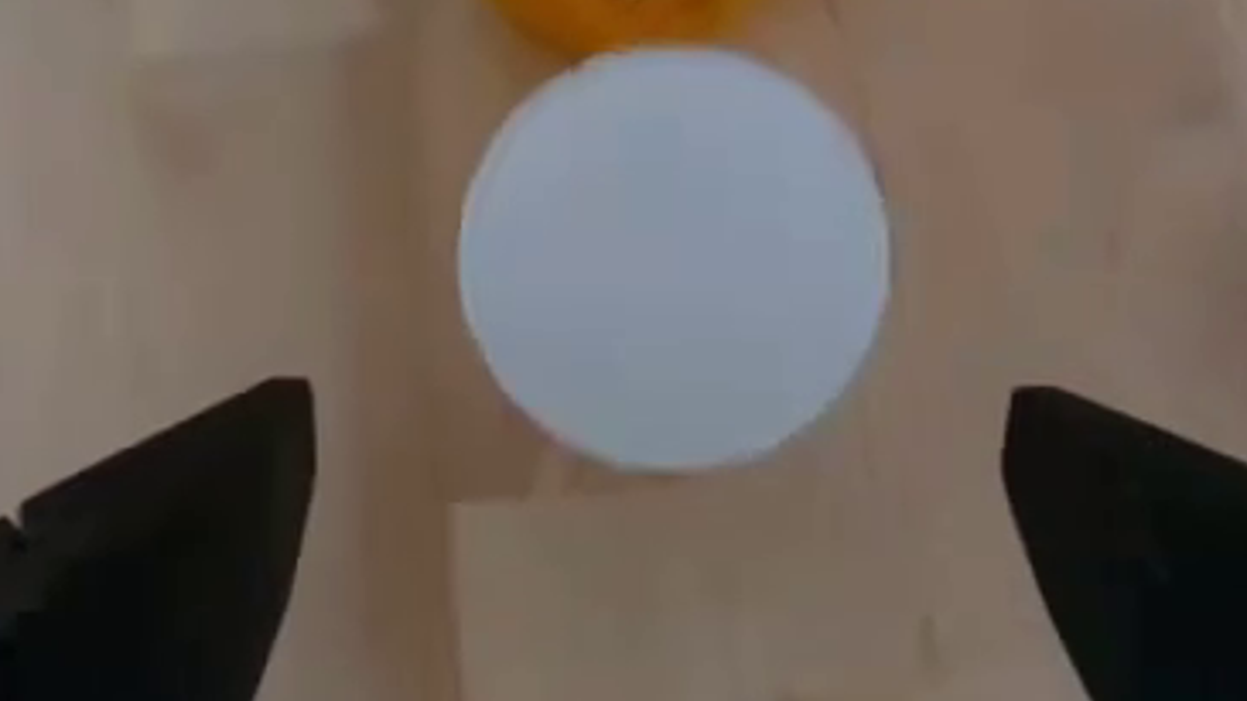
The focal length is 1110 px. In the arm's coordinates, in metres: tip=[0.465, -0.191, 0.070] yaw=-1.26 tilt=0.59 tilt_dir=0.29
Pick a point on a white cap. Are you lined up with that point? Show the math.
White cap: at (671, 258)
Going straight down, the gripper lands at: (677, 449)
Gap right in the picture ~ 0.000 m
Gap up in the picture ~ 0.019 m
Picture right, in the arm's axes = (cos(yaw), sin(yaw)) = (cos(-1.26), sin(-1.26)) = (0.306, -0.952)
Picture up, in the arm's axes = (-sin(yaw), cos(yaw)) = (0.952, 0.306)
Move = gap right * picture right + gap up * picture up = 0.000 * (0.306, -0.952) + 0.019 * (0.952, 0.306) = (0.018, 0.006) m
Goal = tip + move = (0.465, -0.191) + (0.018, 0.006) = (0.483, -0.185) m
Distance to move = sqrt(0.018**2 + 0.006**2) = 0.019 m
Lined up (within 0.02 m)? 0.019 < 0.02, so yes
